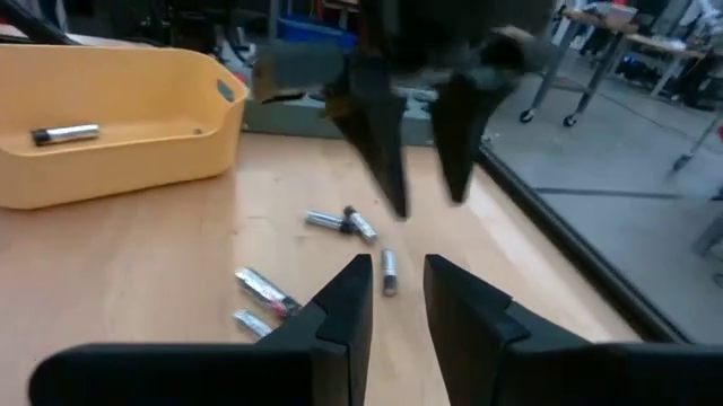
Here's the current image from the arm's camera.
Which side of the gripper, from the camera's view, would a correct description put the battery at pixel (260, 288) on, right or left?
left

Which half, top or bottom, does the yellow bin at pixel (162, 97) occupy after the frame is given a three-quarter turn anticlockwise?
top

